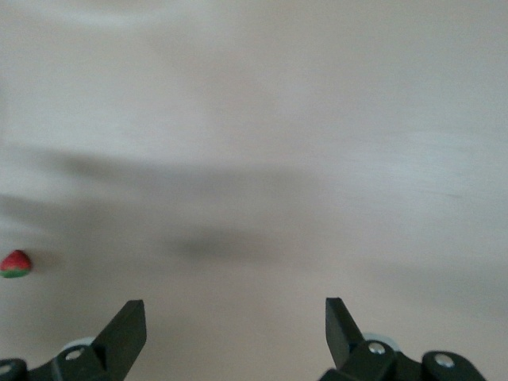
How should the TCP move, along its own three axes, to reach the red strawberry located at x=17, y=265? 11.6 inches left, 2.4 inches down, 8.8 inches forward
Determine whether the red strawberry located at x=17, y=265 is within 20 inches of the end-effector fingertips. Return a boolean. True
